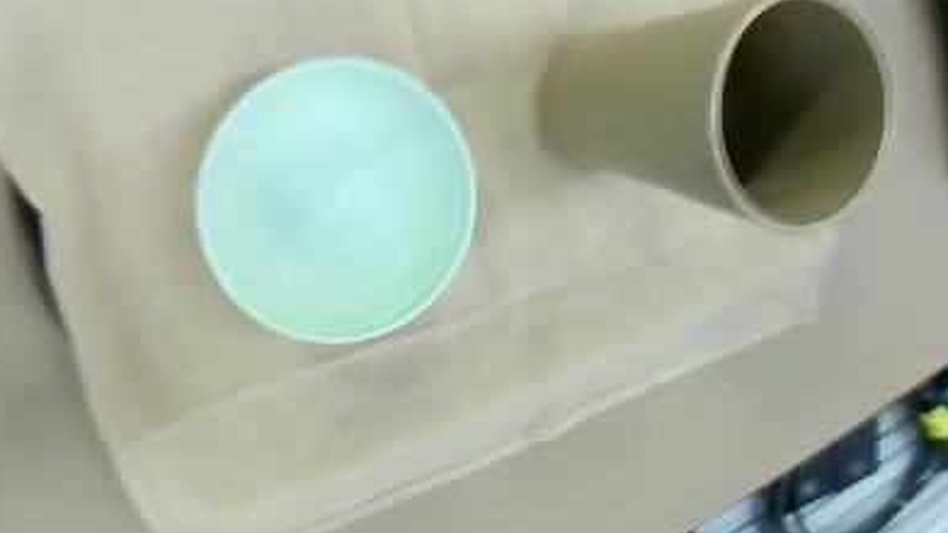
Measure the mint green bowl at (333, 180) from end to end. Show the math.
True size ≈ 12.2 cm
Edges: (335, 59), (335, 342)
Apparent size = 342 - 59 = 283 px
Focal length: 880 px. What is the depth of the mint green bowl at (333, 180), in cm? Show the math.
Distance = focal length · true size / apparent size = 880 · 12.2 / 283 = 37.9 cm
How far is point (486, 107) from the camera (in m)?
0.423
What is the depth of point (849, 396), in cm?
64.5
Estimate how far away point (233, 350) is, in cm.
38.3
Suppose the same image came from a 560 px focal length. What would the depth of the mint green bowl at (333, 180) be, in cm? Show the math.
Distance = focal length · true size / apparent size = 560 · 12.2 / 283 = 24.1 cm
